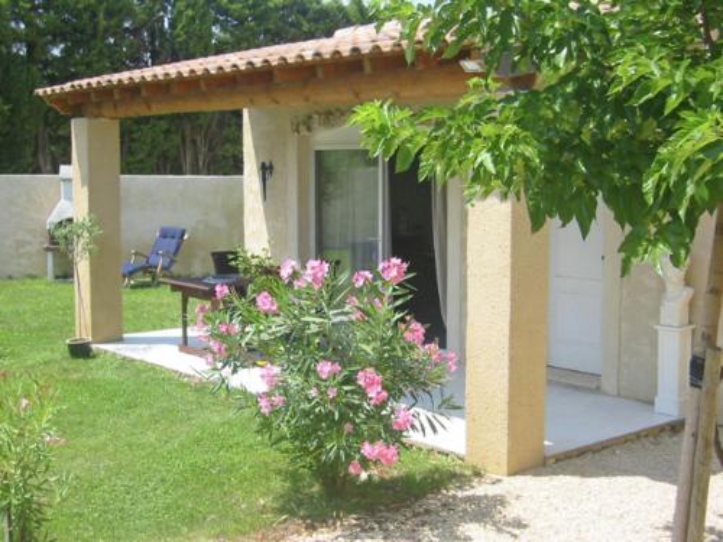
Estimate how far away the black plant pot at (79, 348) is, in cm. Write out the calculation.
Endpoints: (67, 347), (92, 347)
Physical size ≈ 28.3 cm
Apparent size = 92 − 67 = 25 px
Focal length ≈ 920 px
Depth = focal length × physical size ÷ apparent size = 920 × 28.3 ÷ 25 = 1041.4 cm
